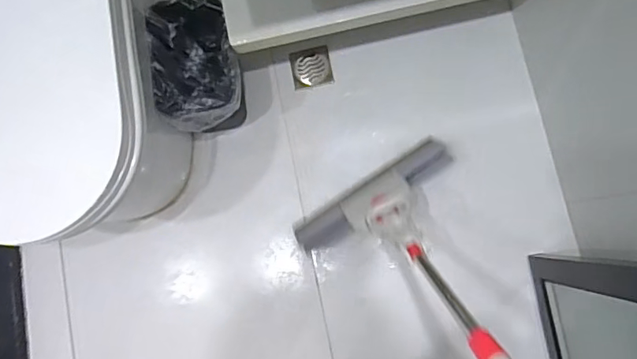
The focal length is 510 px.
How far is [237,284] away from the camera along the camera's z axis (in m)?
1.210

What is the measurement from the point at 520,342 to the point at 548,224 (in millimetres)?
267

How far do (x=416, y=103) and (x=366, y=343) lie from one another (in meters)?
0.569

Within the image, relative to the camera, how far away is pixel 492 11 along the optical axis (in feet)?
3.895

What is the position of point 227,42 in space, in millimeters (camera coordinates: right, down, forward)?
(-181, -273, 1010)

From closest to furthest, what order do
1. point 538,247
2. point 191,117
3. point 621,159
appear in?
point 621,159 < point 191,117 < point 538,247

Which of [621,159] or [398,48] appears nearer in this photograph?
[621,159]

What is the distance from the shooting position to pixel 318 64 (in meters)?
1.242

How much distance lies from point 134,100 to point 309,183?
0.474m

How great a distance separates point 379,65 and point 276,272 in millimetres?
554

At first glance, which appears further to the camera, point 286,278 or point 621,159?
point 286,278

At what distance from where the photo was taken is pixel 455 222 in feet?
3.884

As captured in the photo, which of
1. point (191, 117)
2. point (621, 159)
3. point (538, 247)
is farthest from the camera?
point (538, 247)

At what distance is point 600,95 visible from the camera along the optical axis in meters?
0.878

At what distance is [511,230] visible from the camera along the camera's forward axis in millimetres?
1162

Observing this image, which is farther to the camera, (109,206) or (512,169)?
(512,169)

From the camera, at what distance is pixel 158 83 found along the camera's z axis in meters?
0.991

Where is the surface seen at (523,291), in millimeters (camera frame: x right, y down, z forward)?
(456, 249, 1141)

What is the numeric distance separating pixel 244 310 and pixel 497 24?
886 mm

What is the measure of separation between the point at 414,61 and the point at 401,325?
0.617 metres

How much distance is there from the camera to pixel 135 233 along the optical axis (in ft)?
4.043

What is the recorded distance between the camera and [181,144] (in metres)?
1.224

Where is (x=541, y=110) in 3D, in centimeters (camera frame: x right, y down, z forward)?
(50.4, -15.8, 114.9)
